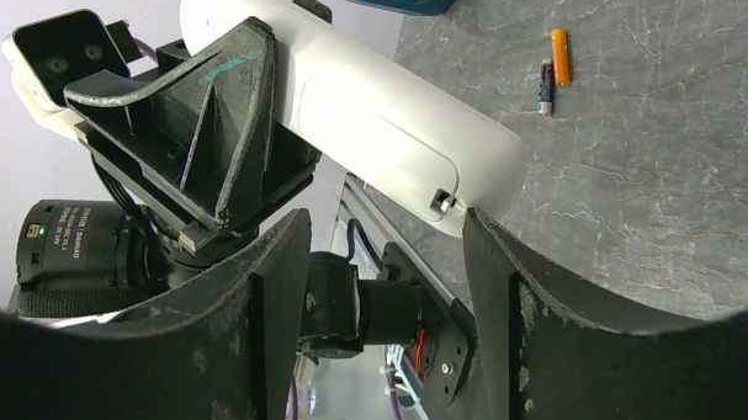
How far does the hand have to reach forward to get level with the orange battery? approx. 0.187 m
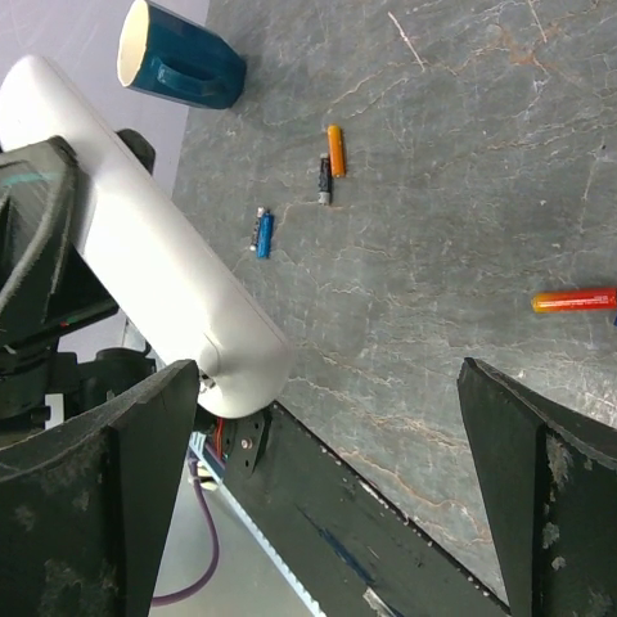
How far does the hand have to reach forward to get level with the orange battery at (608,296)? approx. 0.075 m
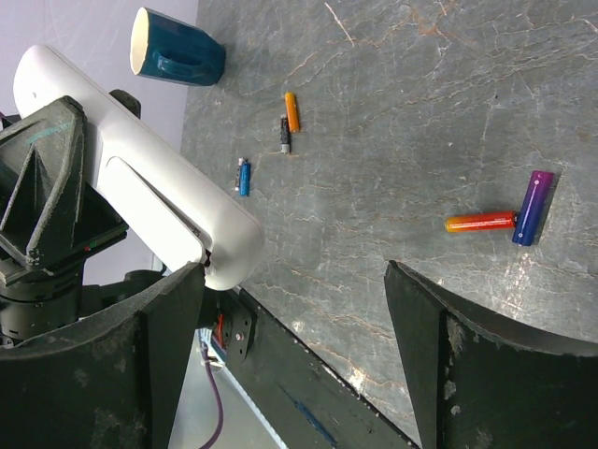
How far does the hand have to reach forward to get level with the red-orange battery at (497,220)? approx. 0.059 m
